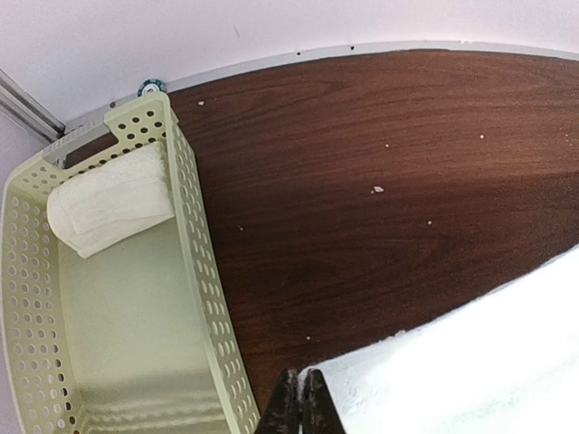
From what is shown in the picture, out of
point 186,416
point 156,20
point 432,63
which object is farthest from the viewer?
point 432,63

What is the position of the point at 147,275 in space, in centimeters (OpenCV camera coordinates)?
(-14.0, 4.6, 25.9)

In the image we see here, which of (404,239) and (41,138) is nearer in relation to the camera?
(404,239)

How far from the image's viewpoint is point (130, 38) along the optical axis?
0.267m

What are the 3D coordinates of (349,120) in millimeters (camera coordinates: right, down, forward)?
(53, -106, 290)

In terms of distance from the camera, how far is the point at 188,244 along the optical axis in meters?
0.179

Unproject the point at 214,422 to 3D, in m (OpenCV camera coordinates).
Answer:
(-0.070, 0.168, 0.217)

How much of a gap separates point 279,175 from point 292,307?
0.119 meters

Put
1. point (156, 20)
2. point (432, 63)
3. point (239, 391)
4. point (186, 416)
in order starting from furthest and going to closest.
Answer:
1. point (432, 63)
2. point (156, 20)
3. point (186, 416)
4. point (239, 391)

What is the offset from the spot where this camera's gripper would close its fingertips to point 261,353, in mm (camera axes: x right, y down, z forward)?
(-31, 52, 141)

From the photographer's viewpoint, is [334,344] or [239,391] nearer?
[239,391]

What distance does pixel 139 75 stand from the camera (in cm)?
32.5

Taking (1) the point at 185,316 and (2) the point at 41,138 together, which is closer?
(1) the point at 185,316

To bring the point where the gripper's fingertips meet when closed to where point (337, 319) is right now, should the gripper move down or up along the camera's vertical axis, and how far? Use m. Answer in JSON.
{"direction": "down", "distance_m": 0.023}

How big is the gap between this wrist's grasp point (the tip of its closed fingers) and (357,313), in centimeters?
15.3

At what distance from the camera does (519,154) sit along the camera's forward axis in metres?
0.265

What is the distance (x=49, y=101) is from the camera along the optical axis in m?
0.306

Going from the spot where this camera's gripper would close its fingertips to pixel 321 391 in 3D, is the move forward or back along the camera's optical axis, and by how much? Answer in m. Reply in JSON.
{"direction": "back", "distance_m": 0.017}

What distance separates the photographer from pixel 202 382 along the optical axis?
228 millimetres

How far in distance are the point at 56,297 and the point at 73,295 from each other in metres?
0.022

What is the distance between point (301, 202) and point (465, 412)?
0.233 m

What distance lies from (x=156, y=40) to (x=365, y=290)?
13.66 inches

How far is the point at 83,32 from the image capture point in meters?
0.233

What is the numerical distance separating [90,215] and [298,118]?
0.724 feet

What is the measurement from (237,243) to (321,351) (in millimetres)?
116

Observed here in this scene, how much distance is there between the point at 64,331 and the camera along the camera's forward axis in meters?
0.245

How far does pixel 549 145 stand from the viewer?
26.6 cm
